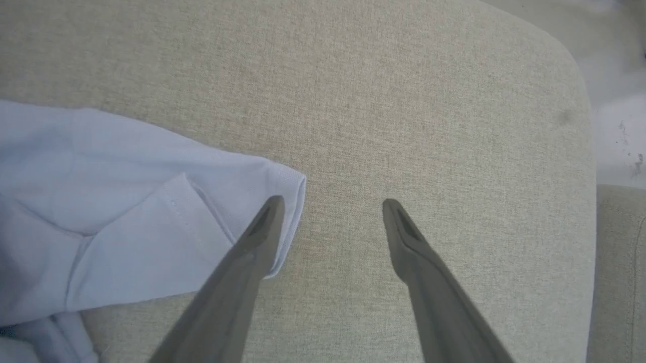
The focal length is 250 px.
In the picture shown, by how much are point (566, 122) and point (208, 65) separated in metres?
0.318

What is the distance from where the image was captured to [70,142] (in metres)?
0.122

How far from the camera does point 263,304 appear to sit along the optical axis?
0.471 feet

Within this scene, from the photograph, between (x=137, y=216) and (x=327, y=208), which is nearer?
(x=137, y=216)

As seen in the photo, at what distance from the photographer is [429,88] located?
191 mm

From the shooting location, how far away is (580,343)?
0.201 m

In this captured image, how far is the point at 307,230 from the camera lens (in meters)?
0.154

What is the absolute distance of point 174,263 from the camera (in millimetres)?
129

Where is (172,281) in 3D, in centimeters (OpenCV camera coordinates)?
(-8.0, 5.4, 12.9)

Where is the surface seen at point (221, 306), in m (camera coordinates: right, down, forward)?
(-0.025, 0.031, 0.061)

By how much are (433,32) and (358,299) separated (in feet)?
0.711

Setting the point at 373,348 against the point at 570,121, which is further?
the point at 570,121

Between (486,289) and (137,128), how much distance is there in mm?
254

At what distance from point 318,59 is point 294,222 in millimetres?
114

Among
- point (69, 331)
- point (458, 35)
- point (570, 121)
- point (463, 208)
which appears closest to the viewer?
point (69, 331)

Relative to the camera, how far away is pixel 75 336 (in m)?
0.122

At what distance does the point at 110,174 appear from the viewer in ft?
0.408
